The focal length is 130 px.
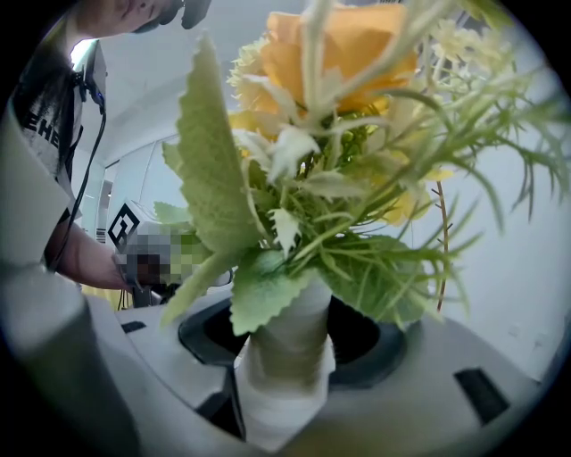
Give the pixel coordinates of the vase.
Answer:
(284, 383)

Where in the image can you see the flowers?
(339, 178)

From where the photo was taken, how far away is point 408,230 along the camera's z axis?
1.07 m
